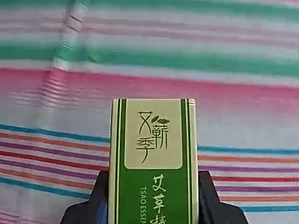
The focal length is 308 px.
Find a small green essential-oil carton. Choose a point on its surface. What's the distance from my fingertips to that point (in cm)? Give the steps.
Where the fingertips would meet: at (155, 182), depth ≈ 12.9 cm
Small green essential-oil carton: at (153, 188), depth ≈ 10.0 cm
Ahead = object depth − fingertip depth = 10.0 − 12.9 = -2.9 cm
Right of the fingertips ≈ -0.1 cm
Down from the fingertips ≈ -0.6 cm
Distance = √(ahead² + right² + down²) = √((-2.9)² + (-0.1)² + (-0.6)²) = 3.0 cm
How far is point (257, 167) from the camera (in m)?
0.150
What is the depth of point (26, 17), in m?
0.203
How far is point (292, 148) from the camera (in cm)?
15.3
